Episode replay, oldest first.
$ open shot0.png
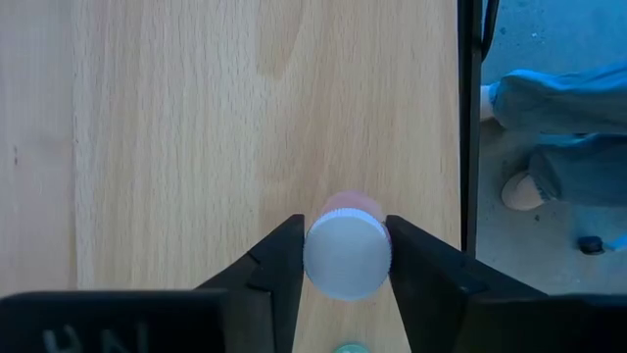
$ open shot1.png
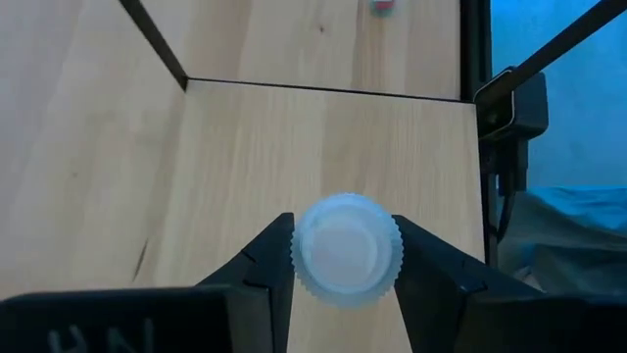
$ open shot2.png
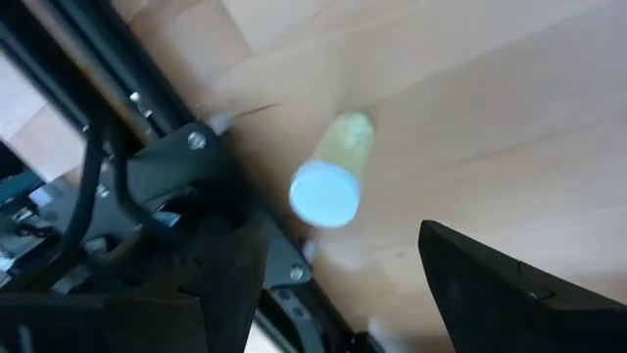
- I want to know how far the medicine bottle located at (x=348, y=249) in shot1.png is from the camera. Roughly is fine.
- 9 centimetres.
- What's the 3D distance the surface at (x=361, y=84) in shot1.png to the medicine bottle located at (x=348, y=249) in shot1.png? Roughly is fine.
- 21 centimetres.
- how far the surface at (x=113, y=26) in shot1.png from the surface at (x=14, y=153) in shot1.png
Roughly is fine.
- 13 centimetres.
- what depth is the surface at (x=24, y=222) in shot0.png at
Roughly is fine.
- 20 centimetres.
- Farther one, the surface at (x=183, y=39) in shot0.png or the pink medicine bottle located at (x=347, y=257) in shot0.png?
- The surface at (x=183, y=39) in shot0.png.
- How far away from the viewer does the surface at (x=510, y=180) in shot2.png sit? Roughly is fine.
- 16 centimetres.
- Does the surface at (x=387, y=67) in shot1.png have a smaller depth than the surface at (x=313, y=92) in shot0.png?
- No.
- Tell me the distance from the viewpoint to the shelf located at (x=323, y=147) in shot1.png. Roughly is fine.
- 21 centimetres.
